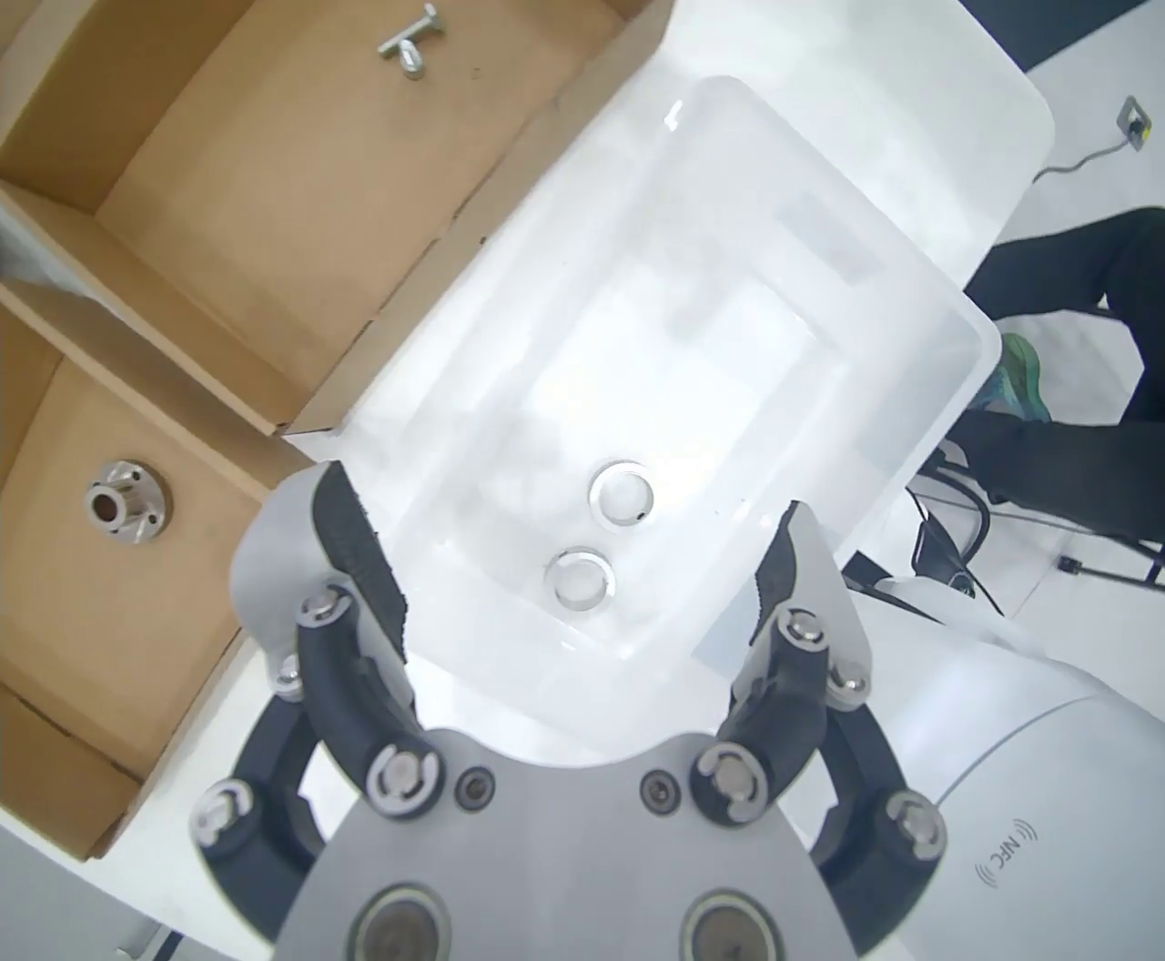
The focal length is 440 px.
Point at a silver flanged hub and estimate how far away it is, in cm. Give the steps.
Location: (114, 502)
Edges: (102, 474), (161, 533)
Size in pixels = sqrt((161 - 102)^2 + (533 - 474)^2) = 83 px
Physical size ≈ 5.4 cm
Distance = focal length * physical size / size in pixels = 440 * 5.4 / 83 = 28.6 cm
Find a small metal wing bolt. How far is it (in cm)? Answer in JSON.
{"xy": [410, 45], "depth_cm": 22.9}
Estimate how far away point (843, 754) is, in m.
0.078
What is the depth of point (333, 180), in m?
0.252
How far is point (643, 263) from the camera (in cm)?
27.5
